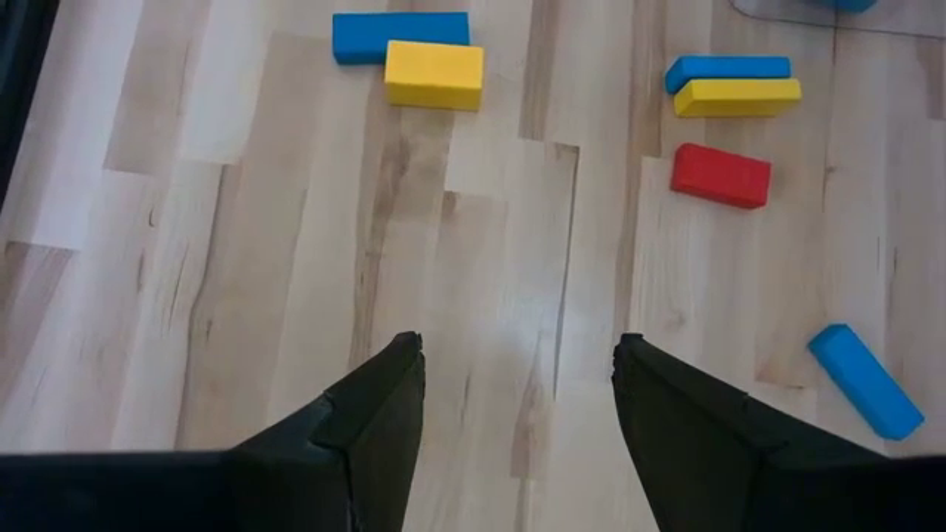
gripper has to go left to reach the blue block at (872,390)?

no

What would it take, sideways and vertically, for the arm to point at the yellow block at (432,71), in metres? Answer in a sentence.

For the TCP to aim directly at the yellow block at (432,71), the required in-plane correction is 0.039 m left and 0.070 m up.

The red block at (717,176): left or right of the hand? Answer in a sentence.

To reach the red block at (717,176), the hand has to go right.

Relative to the gripper, where exactly is the blue brick at (695,67): left/right, above/below, ahead/behind, in metres? Answer in a sentence.

In gripper coordinates, the offset from the fingertips to the blue brick at (695,67) is 0.133 m right, 0.075 m up and 0.245 m forward.

According to the camera on the gripper, do we move up or down to point at the blue block at (872,390)? Answer in a sentence.

Going by the hand-eye camera, the hand must shift toward the blue block at (872,390) down.

depth from camera for the blue block at (872,390)
(in metres) Answer in a sentence.

Relative to the camera, the blue block at (872,390) sits at a depth of 0.300 m.

